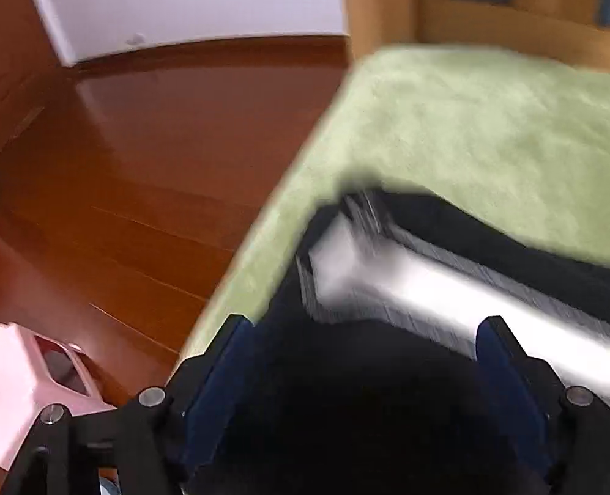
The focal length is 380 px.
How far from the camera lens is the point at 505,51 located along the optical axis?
0.362m

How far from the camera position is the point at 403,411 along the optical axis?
189 mm

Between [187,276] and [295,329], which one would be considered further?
[187,276]

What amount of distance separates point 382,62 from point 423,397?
0.345 m

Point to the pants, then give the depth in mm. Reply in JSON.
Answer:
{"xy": [371, 440], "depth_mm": 184}

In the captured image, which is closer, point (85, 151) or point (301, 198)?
point (301, 198)

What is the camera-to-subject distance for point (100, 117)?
140.9 centimetres

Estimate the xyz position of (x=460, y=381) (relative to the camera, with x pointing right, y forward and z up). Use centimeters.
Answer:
(8.5, 19.0, -7.8)

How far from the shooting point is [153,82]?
1454mm

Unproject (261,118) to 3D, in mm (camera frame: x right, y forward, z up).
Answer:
(-144, 1120, 399)

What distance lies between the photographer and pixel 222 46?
146.8 cm

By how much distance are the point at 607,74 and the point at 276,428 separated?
518 mm

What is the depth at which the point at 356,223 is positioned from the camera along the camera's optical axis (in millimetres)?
258

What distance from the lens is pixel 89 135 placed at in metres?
1.344

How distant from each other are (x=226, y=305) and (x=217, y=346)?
0.547 ft

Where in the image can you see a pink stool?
(22,385)

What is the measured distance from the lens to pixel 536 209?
0.813ft

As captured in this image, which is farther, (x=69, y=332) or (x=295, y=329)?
(x=69, y=332)

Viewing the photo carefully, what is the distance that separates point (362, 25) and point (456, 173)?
29.6 cm
